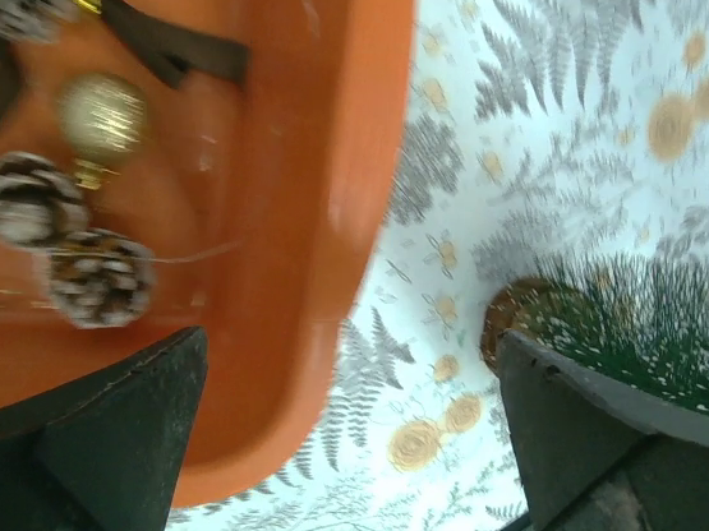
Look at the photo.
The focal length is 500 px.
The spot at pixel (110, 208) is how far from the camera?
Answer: The distance between the camera and the spot at pixel (110, 208) comes out to 9.2 in.
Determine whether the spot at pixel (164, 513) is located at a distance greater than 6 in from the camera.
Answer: No
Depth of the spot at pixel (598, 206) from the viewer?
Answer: The spot at pixel (598, 206) has a depth from the camera of 13.7 in.
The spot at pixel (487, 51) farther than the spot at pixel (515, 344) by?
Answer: Seen from the camera, the spot at pixel (487, 51) lies further off than the spot at pixel (515, 344) by about 6.5 in.
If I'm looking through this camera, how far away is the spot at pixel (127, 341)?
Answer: The spot at pixel (127, 341) lies at roughly 9.4 in from the camera.
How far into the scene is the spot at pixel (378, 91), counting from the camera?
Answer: Along the camera's viewing axis, the spot at pixel (378, 91) is 6.3 in out.
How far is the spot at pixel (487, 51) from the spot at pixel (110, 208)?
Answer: Between the spot at pixel (487, 51) and the spot at pixel (110, 208), the distance is 8.9 in.
